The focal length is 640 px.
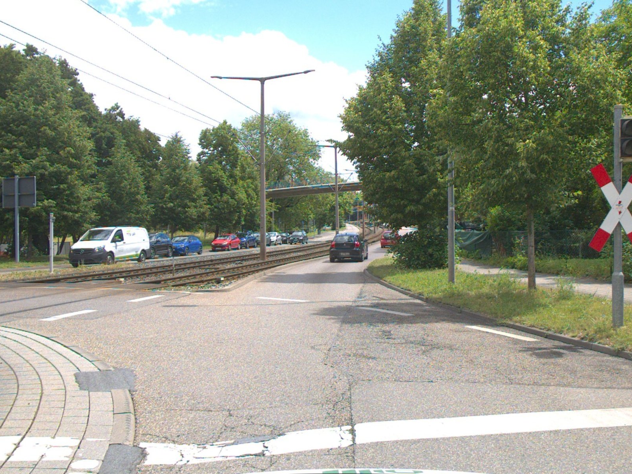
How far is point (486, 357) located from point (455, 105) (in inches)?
292

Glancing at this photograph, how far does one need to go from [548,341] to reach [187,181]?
48327mm

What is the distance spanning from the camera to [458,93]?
13.7m

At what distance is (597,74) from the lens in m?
12.1

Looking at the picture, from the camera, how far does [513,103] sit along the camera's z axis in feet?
45.5

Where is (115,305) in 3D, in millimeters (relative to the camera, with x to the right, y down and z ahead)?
(-4157, 1360, 13392)

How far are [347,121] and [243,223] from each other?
49174mm

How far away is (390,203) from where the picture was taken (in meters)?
22.5

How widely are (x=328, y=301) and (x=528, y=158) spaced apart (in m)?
5.09

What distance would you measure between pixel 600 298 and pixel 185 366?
25.5 ft

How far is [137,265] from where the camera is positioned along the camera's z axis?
3128cm

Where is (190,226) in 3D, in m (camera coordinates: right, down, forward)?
(-11.07, -0.89, 56.64)

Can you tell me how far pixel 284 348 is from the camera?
338 inches

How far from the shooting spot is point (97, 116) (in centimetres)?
5481

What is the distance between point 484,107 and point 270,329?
20.6 feet

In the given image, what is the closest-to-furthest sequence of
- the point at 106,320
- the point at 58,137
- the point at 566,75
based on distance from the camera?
the point at 106,320
the point at 566,75
the point at 58,137

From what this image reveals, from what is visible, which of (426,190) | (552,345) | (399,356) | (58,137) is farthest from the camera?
(58,137)

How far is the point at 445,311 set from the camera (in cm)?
1262

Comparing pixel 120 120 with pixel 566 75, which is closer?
pixel 566 75

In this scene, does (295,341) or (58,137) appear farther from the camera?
(58,137)

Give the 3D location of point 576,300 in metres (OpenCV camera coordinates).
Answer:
(4.72, 1.09, 11.39)

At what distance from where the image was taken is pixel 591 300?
37.0 feet

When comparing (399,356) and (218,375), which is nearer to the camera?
(218,375)
